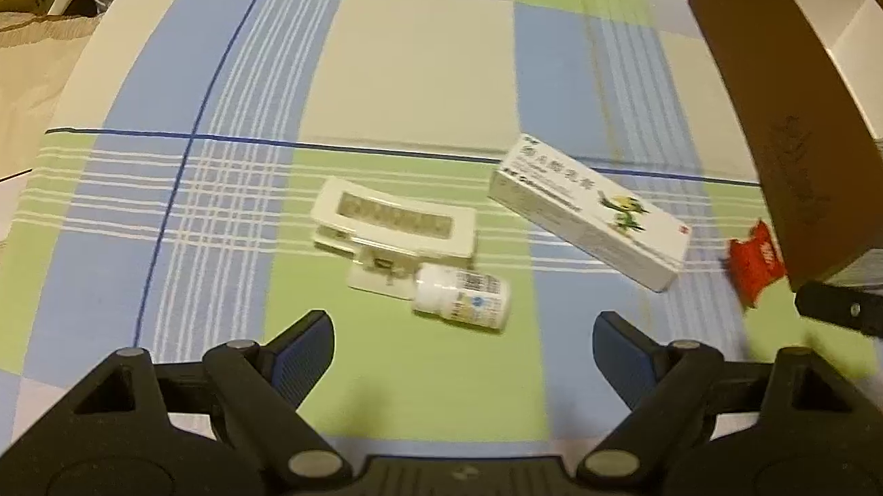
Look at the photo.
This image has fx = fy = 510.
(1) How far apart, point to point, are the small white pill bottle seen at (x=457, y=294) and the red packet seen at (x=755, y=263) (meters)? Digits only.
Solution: 0.201
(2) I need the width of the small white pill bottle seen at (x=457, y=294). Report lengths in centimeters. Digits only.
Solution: 2.7
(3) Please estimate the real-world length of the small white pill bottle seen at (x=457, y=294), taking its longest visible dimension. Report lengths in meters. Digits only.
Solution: 0.047
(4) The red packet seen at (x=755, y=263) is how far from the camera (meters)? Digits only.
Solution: 0.295
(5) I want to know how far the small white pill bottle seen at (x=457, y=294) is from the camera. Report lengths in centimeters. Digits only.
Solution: 24.8
